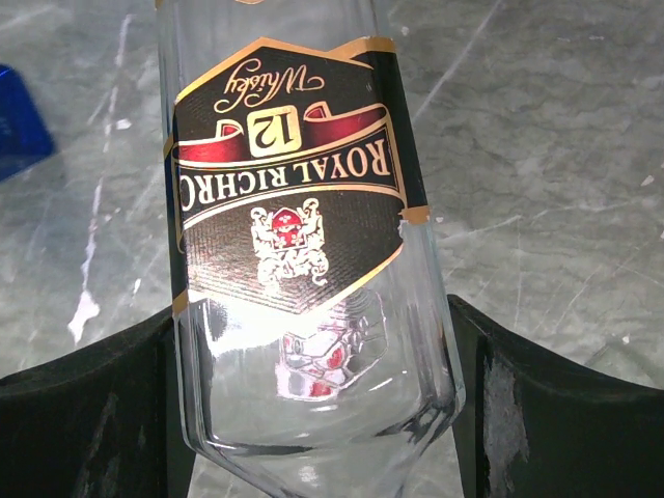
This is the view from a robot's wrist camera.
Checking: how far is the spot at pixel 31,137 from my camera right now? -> The camera is 0.274 m from the spot at pixel 31,137.
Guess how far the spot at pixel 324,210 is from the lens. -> Roughly 0.101 m from the viewpoint.
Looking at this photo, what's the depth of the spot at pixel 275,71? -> Approximately 0.108 m.
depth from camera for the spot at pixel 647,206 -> Approximately 0.248 m.
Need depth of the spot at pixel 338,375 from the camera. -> 0.098 m, roughly.
